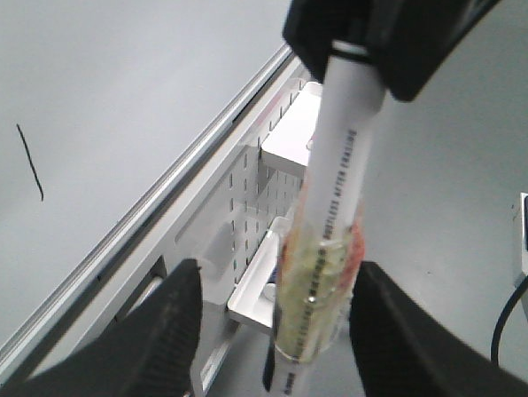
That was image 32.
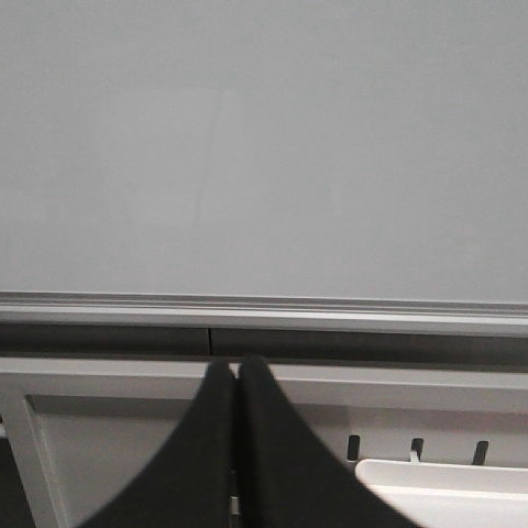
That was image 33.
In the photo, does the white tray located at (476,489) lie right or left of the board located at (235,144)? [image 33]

right

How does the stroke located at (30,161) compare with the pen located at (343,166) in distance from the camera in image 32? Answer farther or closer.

farther

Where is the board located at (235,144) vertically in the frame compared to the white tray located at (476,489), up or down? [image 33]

up

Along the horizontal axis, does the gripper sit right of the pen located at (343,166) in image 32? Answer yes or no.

No

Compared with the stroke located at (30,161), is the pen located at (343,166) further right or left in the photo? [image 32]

right

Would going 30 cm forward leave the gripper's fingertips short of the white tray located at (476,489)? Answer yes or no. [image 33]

No

